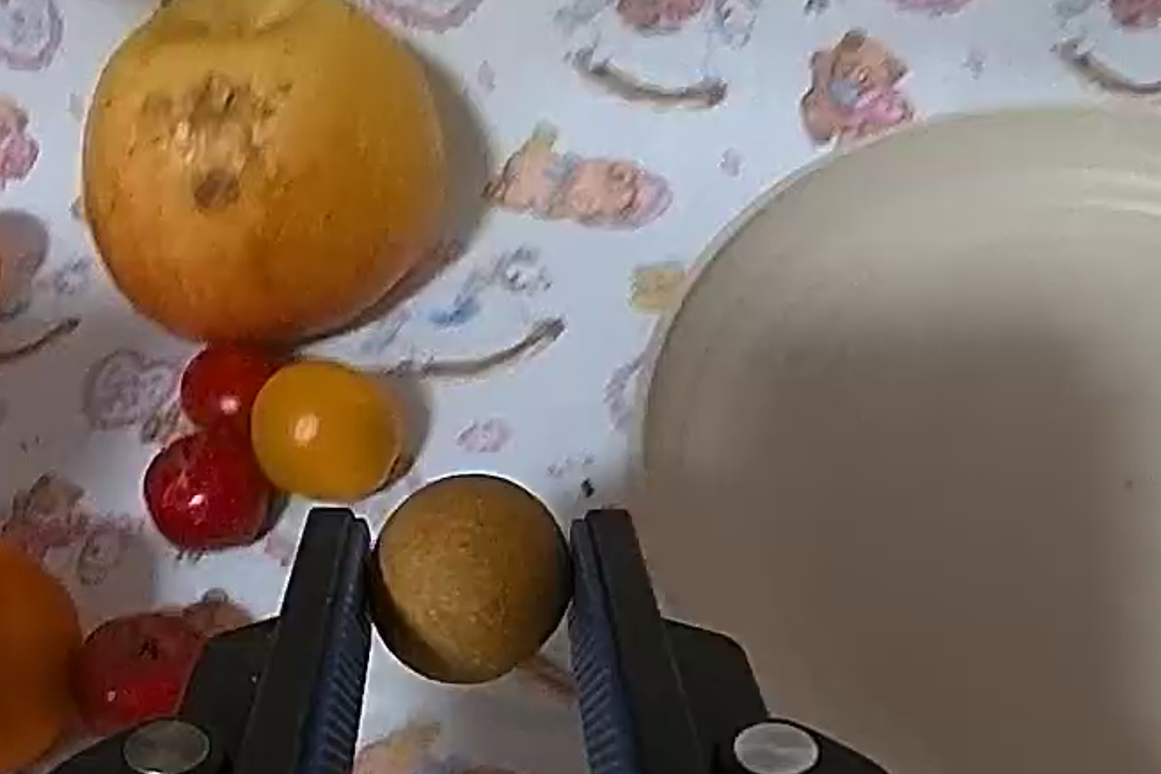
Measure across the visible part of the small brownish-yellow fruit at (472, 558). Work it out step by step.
Actual size ≈ 2.4 cm
Edge pixels: (472, 474), (472, 684)
Size in the image = 684 − 474 = 210 px
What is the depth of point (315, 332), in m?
0.253
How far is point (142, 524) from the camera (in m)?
0.229
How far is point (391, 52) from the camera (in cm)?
24.8
